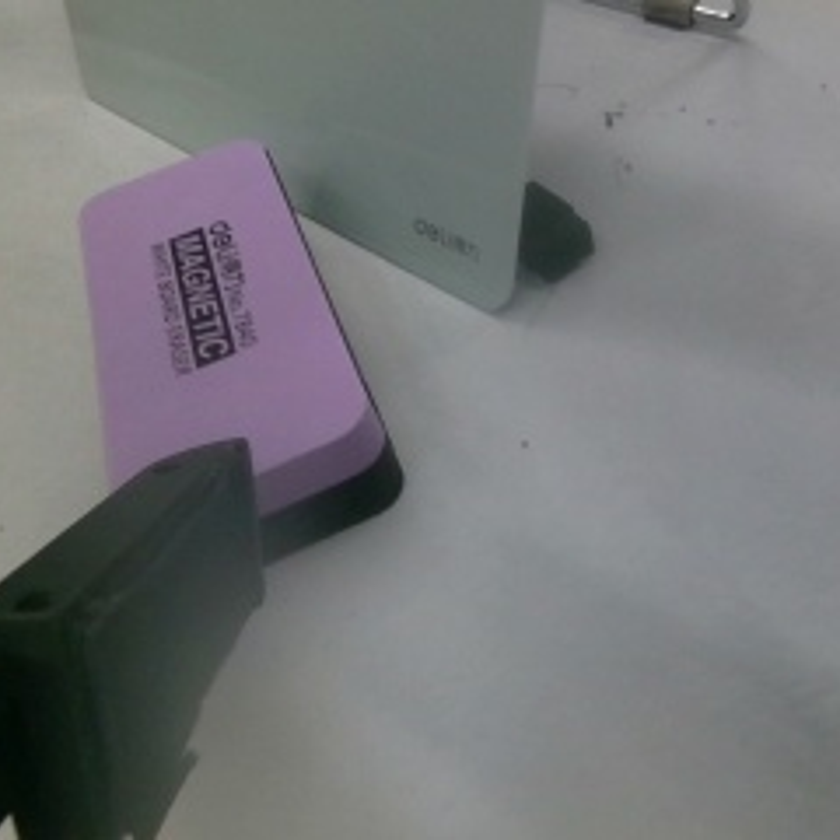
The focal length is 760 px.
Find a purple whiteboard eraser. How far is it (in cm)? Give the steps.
Pixel: (222, 351)
Edge pixels: (103, 411), (335, 313)
Apparent span = sqrt((335 - 103)^2 + (411 - 313)^2) = 252 px
Actual span: about 4.9 cm
Distance = focal length * actual span / apparent span = 760 * 4.9 / 252 = 14.8 cm
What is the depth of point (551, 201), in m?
0.210
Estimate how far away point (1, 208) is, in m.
0.250
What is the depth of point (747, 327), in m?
0.175
